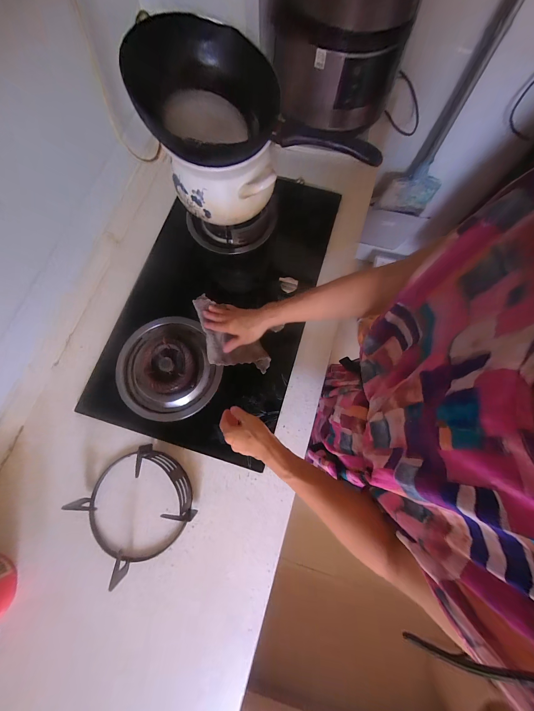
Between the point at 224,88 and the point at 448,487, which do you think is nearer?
the point at 448,487

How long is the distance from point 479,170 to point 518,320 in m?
1.108

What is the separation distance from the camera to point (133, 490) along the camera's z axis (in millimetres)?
512

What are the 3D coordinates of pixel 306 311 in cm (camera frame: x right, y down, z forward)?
(7.1, -7.8, 46.1)

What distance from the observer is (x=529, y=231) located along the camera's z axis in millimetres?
191

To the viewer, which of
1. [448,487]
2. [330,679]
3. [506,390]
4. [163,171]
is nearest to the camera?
[506,390]

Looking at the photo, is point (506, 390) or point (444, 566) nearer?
point (506, 390)

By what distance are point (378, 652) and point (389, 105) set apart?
2.050 meters

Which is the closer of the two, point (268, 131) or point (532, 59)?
point (268, 131)

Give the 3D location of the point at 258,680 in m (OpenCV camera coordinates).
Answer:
(-0.033, 1.246, 0.982)

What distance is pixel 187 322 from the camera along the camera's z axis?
593mm

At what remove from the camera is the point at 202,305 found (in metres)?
0.586

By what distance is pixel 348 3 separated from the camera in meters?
0.486

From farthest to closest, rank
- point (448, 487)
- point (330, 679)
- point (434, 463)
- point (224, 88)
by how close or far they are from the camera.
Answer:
point (330, 679) → point (224, 88) → point (434, 463) → point (448, 487)

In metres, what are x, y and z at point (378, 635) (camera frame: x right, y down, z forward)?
(0.494, 1.240, 1.135)

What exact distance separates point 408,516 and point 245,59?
2.366 feet

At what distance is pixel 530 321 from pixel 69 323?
76.9 cm

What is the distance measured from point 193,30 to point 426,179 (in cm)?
88.1

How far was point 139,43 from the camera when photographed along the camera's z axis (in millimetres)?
399

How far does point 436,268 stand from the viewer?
27.8cm

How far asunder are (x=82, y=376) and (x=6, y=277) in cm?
23.8

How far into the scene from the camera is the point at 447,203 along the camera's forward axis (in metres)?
1.024

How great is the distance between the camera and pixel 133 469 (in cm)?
52.3
